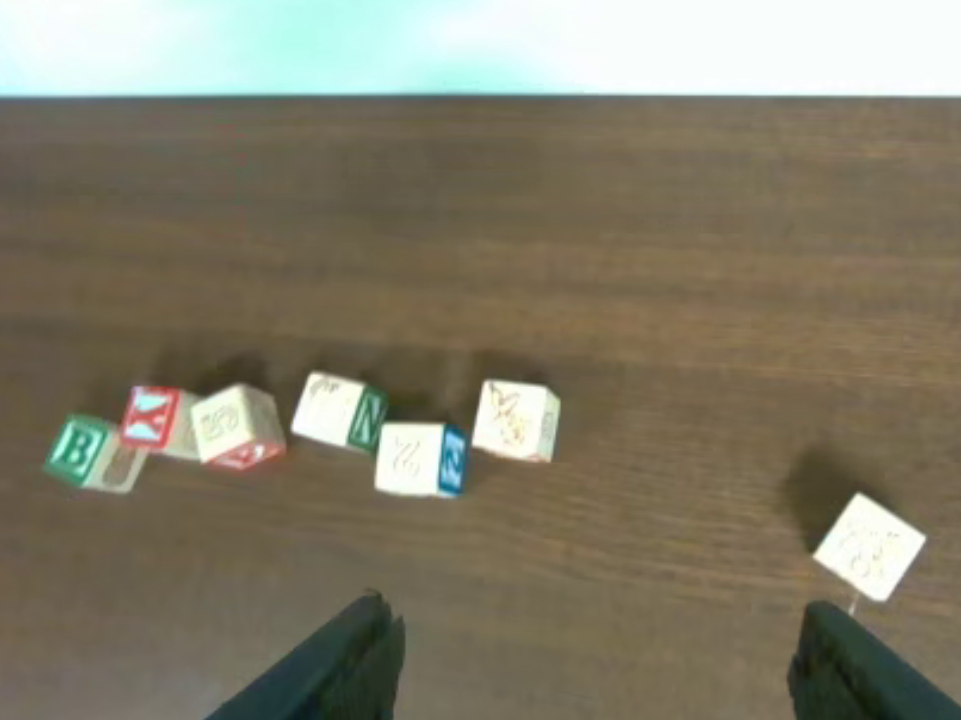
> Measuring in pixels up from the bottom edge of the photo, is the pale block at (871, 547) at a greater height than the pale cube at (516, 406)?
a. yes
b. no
b
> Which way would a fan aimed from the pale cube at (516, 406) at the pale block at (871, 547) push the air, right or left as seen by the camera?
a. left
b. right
b
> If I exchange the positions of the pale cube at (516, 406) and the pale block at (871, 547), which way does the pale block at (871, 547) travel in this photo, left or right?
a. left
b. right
a
